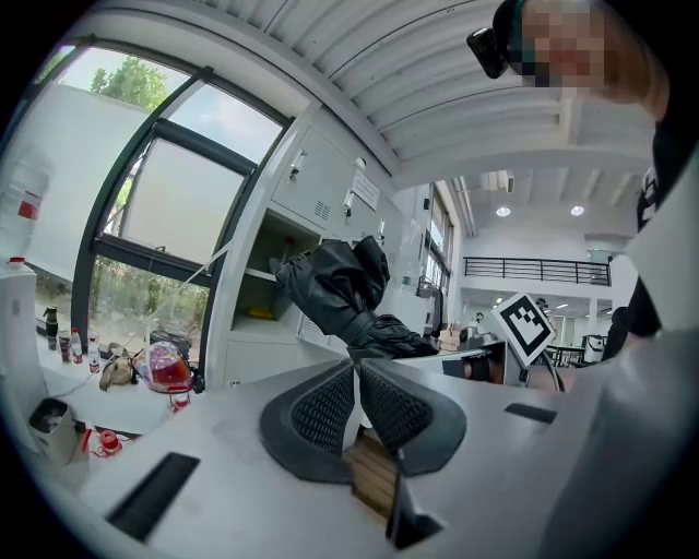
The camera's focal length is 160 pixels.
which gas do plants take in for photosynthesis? Carbon dioxide
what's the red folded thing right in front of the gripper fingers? The folded thing in front of the gripper is black, not red, and looks like a folded umbrella.
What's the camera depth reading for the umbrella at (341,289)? Approximately 6.5 in
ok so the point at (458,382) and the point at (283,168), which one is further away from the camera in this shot The point at (283,168)
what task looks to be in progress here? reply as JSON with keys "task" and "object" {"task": "grasping or handling an object with the gripper", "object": "folded black umbrella"}
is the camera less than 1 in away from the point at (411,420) No
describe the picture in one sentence A fisheye view from a gripper with dark textured fingers shows a black folded item in front of it, in a bright white room with lockers, large windows and a railed upper level.
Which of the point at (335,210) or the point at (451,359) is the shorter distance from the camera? The point at (451,359)
